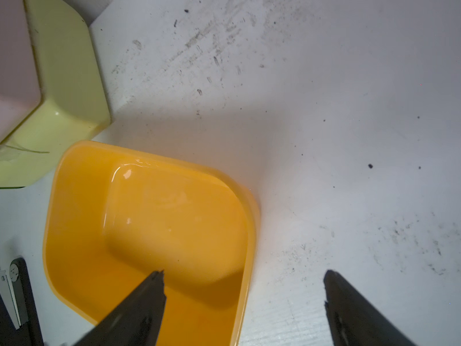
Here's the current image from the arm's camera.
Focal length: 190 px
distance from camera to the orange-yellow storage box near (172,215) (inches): 9
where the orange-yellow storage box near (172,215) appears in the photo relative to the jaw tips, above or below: above
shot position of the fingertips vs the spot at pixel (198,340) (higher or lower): higher
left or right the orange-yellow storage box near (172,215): left
